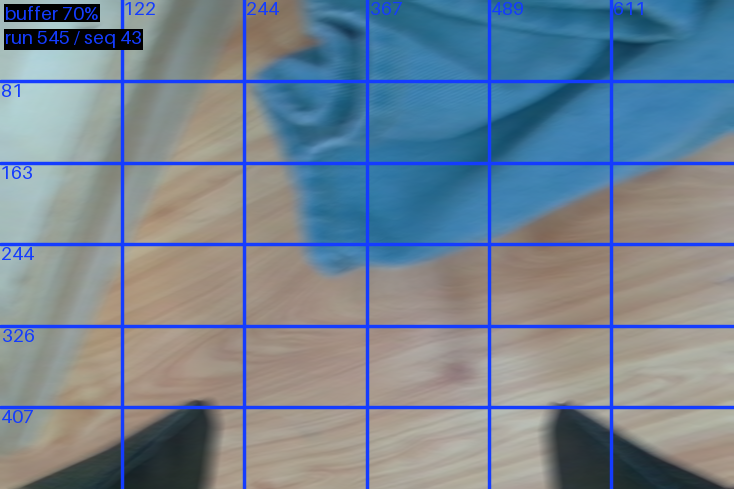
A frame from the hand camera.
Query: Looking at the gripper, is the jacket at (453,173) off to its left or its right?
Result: right
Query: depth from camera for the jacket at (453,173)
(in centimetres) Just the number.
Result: 28.7
